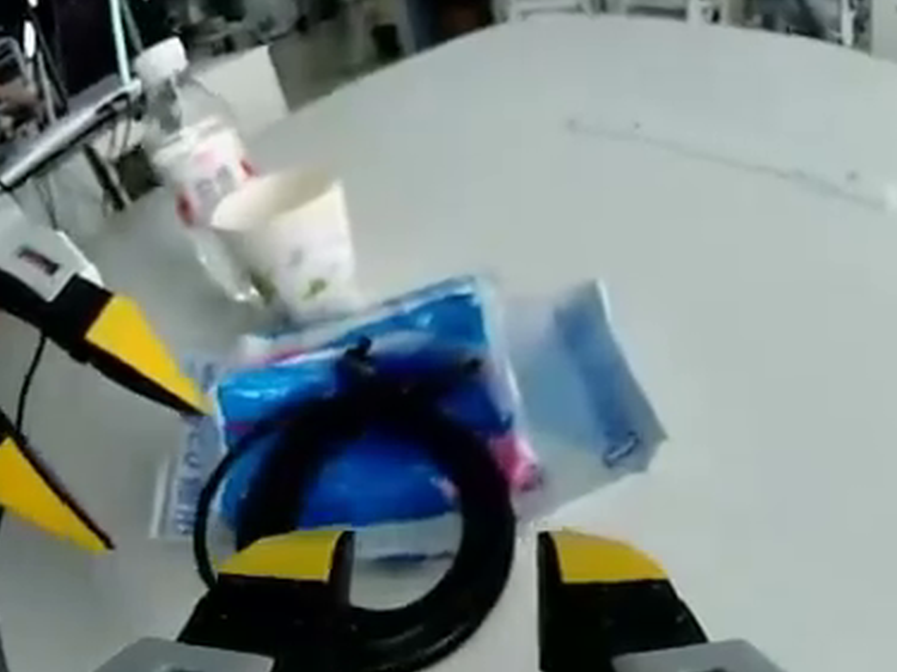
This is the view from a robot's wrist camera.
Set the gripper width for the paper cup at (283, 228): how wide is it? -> 59 millimetres.
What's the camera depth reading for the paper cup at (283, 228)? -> 225 millimetres.
